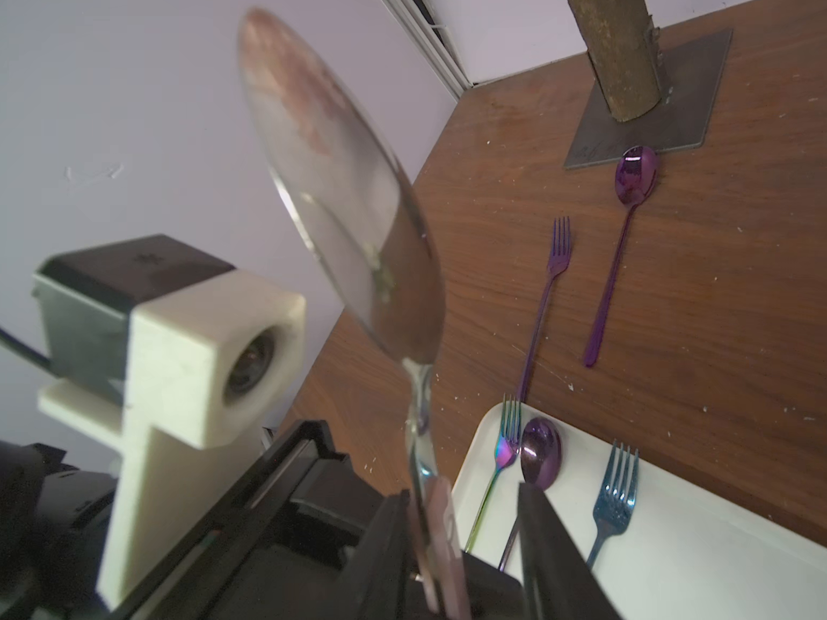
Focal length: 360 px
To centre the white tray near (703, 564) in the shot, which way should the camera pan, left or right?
Right

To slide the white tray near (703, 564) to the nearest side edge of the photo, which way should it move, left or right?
Right

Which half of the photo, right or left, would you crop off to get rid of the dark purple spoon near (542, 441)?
Right

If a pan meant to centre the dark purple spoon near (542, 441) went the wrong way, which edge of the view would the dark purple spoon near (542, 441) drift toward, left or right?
Right

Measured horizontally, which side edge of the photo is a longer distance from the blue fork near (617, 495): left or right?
Left

